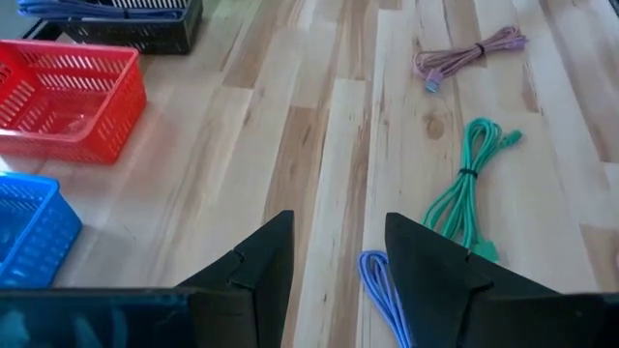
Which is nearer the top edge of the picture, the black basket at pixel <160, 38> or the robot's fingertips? The black basket at pixel <160, 38>
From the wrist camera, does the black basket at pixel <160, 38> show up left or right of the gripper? Left
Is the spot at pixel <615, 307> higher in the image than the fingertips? Nope
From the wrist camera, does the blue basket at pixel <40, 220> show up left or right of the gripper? Left
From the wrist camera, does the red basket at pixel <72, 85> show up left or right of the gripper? Left
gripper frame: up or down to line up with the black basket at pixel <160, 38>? Up
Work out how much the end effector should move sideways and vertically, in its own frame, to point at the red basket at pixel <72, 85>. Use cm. 27.3 centimeters to the left / 3.4 centimeters up
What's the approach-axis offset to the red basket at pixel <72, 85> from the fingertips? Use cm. ~25.5 centimeters
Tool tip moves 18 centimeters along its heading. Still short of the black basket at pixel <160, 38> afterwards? Yep
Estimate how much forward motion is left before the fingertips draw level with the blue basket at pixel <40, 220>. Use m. ~0.097 meters
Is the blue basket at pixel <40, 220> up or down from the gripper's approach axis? Down
